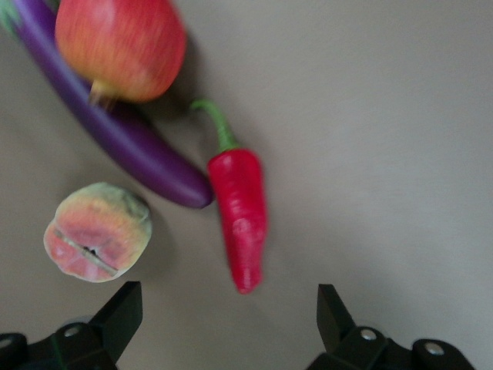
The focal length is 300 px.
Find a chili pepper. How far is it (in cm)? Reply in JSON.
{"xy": [235, 169], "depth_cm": 22.5}
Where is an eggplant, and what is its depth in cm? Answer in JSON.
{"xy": [122, 131], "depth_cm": 21.4}
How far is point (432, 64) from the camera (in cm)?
21.9
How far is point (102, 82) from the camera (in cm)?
18.1
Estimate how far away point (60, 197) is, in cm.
27.5
